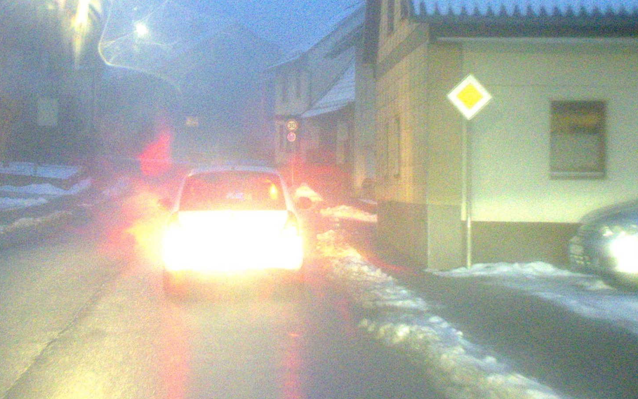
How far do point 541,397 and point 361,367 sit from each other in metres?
2.55

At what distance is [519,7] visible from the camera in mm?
18580

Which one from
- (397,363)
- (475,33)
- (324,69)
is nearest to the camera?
(397,363)

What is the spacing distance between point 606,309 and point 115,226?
17.1ft

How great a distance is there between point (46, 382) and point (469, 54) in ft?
31.7

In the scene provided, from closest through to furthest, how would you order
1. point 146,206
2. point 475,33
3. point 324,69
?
point 146,206, point 475,33, point 324,69

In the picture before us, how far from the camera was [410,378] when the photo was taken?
409 inches

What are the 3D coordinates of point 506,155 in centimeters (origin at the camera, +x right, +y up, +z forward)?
(231, 54, 1868)

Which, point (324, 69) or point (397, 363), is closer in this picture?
point (397, 363)

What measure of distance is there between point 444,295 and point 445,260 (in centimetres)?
296

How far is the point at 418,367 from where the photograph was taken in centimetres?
1081

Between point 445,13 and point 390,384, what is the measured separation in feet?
29.5

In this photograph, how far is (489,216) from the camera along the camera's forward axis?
19.0m

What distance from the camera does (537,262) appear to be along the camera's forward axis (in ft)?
61.3

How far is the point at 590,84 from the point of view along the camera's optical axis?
19.1 m

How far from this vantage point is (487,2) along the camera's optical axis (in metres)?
18.5

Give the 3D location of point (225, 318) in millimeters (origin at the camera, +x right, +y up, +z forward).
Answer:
(-987, -1256, 16013)

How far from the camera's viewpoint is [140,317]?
14177mm

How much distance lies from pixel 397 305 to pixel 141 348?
369cm

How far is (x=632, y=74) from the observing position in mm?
19125

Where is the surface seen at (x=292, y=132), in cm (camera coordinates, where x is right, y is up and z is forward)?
(-128, 326, 7438)

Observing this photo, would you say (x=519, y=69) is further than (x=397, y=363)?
Yes

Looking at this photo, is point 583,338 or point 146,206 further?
point 146,206
